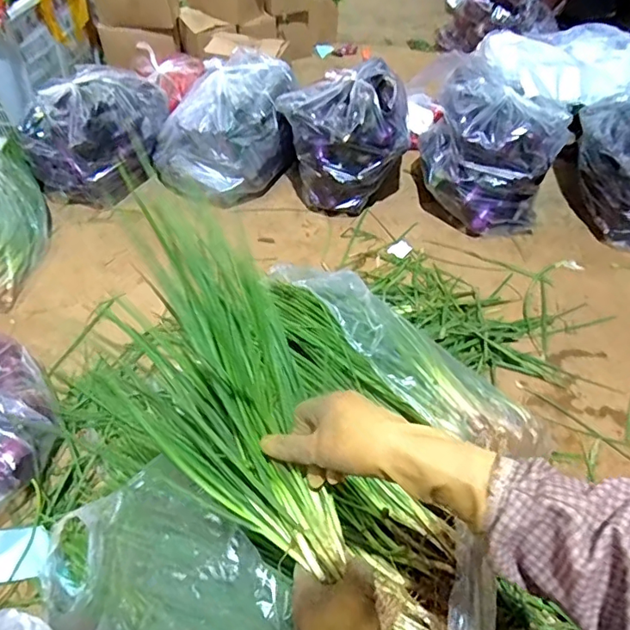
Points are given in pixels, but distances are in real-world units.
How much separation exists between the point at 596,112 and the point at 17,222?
143.1 cm

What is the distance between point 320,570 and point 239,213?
1.094 metres

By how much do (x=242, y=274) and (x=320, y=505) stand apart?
88.4 centimetres

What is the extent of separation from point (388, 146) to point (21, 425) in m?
0.975

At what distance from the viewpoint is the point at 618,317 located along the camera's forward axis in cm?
114.1

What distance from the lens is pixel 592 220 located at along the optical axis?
1.322m

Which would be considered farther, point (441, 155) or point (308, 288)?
point (441, 155)

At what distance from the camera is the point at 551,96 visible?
1.339 metres

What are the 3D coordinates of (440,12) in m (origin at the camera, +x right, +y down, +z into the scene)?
(0.584, -1.411, 2.407)

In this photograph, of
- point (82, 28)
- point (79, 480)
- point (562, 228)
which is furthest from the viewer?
point (82, 28)

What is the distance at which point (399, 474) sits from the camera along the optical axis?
380mm

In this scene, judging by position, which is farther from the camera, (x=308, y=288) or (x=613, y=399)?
(x=613, y=399)

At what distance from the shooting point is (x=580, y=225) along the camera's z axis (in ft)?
4.409

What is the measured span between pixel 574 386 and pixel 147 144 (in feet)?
3.872

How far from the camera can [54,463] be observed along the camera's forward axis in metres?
0.891

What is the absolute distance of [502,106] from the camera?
1201 mm

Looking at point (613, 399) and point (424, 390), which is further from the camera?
point (613, 399)

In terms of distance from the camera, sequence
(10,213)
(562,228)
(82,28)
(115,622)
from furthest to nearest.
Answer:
(82,28), (562,228), (10,213), (115,622)

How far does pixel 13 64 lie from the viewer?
144.4 cm

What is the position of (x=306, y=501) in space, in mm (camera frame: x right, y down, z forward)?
(-7, 157, 436)

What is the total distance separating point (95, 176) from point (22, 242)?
0.251 metres

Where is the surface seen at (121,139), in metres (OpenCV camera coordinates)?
(-0.493, -0.447, 1.316)

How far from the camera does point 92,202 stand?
1367mm
